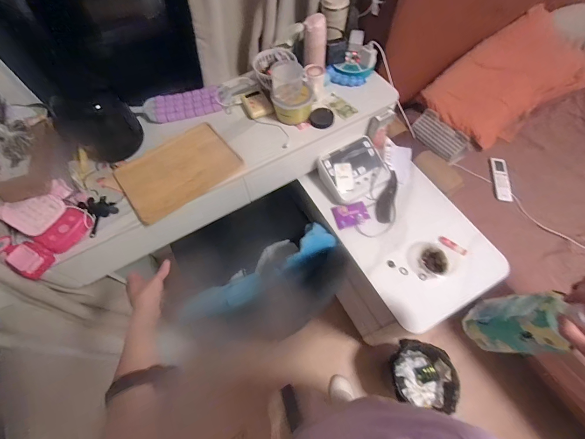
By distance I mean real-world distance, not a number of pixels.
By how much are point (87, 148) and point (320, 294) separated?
1.002 metres

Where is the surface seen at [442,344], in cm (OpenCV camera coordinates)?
(59.4, 49.3, 111.7)

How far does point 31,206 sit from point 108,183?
0.177 meters

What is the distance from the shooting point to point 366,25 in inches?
37.74

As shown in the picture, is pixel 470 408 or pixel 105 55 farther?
pixel 105 55

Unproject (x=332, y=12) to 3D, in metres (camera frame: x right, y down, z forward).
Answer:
(0.130, -0.674, 0.923)

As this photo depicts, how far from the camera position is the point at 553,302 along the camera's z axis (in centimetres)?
38.8

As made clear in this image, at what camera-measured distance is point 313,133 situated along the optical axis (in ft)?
2.896

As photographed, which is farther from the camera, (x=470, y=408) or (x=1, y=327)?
(x=470, y=408)

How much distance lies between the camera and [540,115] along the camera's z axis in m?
1.182

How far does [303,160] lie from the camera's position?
962 mm

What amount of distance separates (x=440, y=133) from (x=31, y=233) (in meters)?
1.263

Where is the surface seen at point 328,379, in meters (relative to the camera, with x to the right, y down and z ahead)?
(0.156, 0.680, 1.205)

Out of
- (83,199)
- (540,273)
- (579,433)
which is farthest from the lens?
(579,433)

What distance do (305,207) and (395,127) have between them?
1.478 feet

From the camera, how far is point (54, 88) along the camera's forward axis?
0.884 m

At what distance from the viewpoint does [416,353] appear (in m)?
1.043

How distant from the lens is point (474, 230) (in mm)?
879

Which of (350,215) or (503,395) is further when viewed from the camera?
(503,395)

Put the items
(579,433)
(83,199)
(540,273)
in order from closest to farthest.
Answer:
1. (83,199)
2. (540,273)
3. (579,433)

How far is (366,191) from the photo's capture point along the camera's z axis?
933 mm

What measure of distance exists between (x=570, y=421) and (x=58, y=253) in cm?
170.1

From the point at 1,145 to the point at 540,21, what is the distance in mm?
1868
